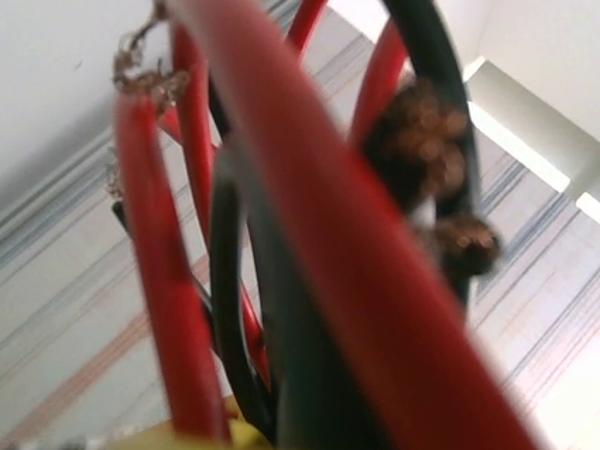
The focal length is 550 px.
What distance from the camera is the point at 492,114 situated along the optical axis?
2491 mm

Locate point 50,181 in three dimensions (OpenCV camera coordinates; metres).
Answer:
(-0.387, -0.068, 0.844)

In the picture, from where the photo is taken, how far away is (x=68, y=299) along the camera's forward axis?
79.3 cm

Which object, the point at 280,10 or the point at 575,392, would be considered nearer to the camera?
the point at 575,392

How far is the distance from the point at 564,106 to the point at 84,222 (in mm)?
1959

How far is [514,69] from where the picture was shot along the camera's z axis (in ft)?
7.300

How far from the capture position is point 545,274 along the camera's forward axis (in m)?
0.789

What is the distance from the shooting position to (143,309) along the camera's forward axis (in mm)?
790

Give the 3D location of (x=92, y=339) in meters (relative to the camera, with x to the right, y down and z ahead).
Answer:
(-0.292, 0.161, 0.774)

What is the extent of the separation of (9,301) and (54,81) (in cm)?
32.4

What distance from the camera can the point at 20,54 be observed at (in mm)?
698

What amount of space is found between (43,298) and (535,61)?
1936 millimetres

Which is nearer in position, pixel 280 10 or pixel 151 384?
pixel 151 384

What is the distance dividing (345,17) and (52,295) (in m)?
0.656

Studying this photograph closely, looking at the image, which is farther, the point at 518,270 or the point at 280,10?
the point at 280,10

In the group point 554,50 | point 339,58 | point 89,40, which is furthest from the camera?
point 554,50

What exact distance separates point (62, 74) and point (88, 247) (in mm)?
255

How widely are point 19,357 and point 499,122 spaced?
2.242m

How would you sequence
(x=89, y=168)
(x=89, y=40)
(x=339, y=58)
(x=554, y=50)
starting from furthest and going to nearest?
(x=554, y=50)
(x=339, y=58)
(x=89, y=168)
(x=89, y=40)

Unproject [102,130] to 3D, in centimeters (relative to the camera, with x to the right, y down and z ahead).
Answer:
(-33.4, -16.0, 92.1)

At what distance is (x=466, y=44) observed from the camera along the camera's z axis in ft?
7.203

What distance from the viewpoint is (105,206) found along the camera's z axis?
2.759 ft

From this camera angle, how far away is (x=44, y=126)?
0.820 m
